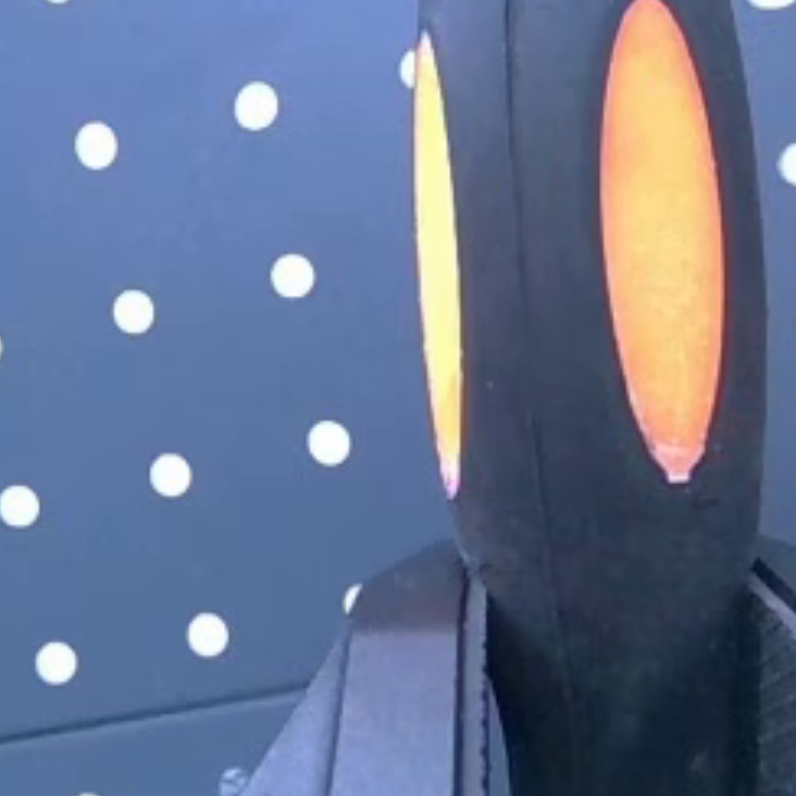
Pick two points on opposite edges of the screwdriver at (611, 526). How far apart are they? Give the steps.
Actual size ≈ 2.0 cm
Edges: (458, 536), (754, 517)
Size in the image = √((754 − 458)² + (536 − 517)²) = 297 px
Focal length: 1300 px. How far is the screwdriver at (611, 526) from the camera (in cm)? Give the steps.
Distance from the camera = focal length × actual size ÷ size in the image = 1300 × 2.0 ÷ 297 = 8.8 cm
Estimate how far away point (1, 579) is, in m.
0.19
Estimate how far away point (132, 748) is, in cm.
18.6
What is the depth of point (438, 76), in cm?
8.2
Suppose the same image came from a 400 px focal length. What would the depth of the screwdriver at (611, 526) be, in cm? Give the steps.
Distance from the camera = focal length × actual size ÷ size in the image = 400 × 2.0 ÷ 297 = 2.7 cm
